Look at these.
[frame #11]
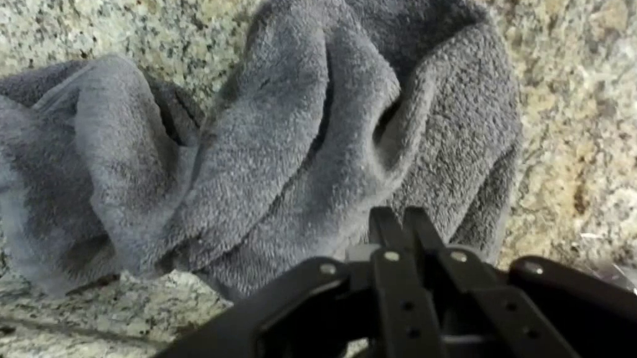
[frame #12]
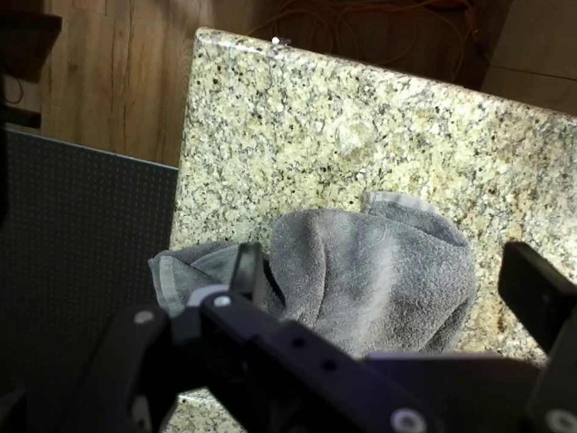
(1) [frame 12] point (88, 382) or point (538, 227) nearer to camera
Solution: Point (88, 382)
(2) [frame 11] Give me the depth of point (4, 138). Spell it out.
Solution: Three hundred forty-nine millimetres
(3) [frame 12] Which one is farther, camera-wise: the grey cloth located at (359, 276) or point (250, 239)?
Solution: Point (250, 239)
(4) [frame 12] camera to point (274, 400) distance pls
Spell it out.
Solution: Ninety-eight millimetres
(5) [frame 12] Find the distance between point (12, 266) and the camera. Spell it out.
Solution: One thousand seven hundred forty-seven millimetres
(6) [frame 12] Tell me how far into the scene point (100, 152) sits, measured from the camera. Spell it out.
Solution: One thousand five hundred forty-one millimetres
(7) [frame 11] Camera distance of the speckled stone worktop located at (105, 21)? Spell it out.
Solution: Three hundred fifty millimetres
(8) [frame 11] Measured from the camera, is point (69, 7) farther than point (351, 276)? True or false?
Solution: True
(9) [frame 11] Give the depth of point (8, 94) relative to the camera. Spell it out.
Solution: Three hundred sixty-one millimetres
